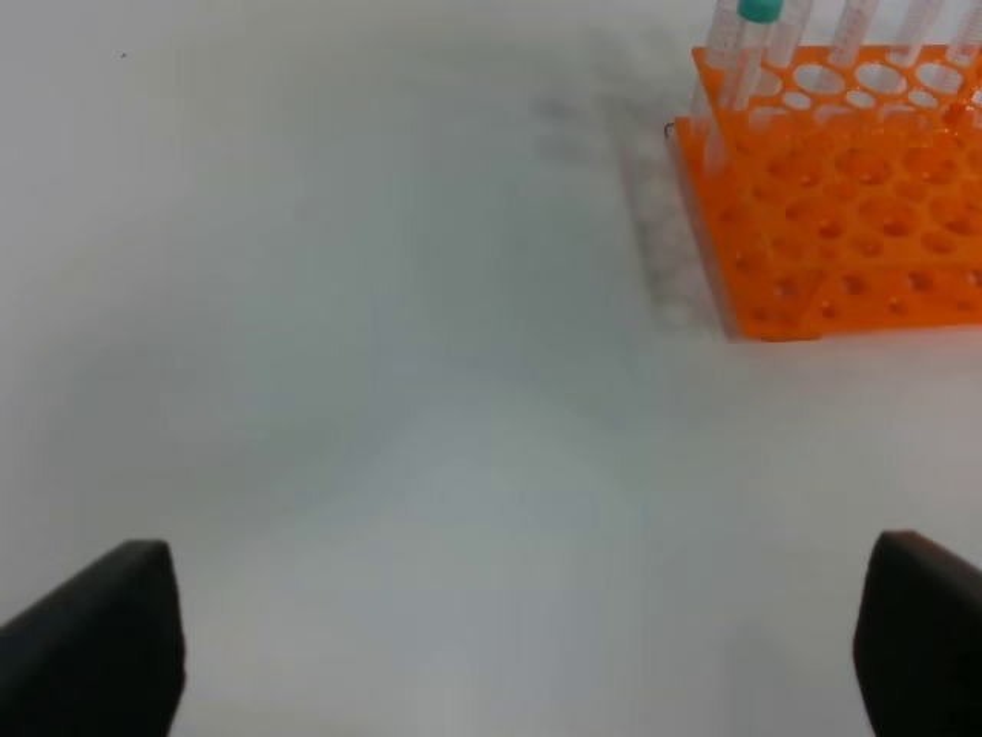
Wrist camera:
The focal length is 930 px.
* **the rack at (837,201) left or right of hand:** right
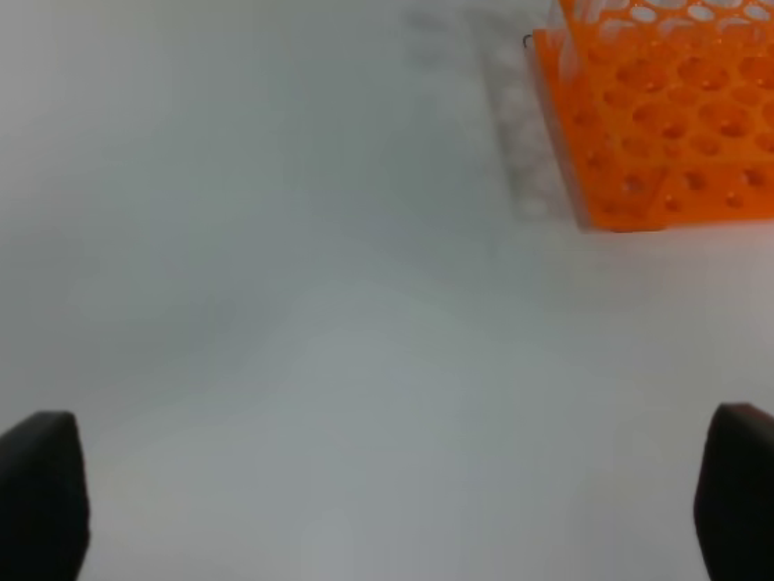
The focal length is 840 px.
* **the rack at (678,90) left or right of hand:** right
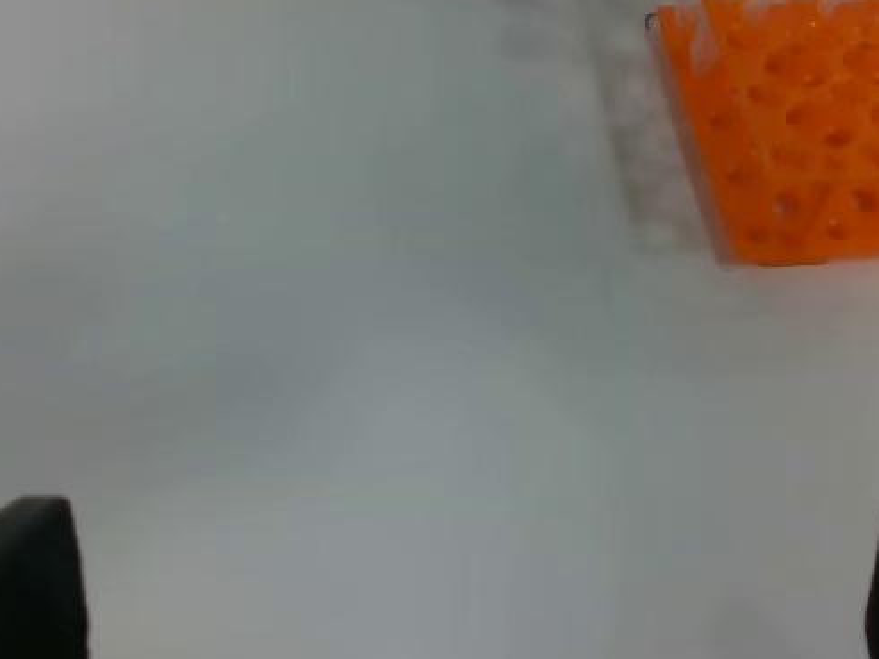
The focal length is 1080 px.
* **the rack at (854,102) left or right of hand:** right
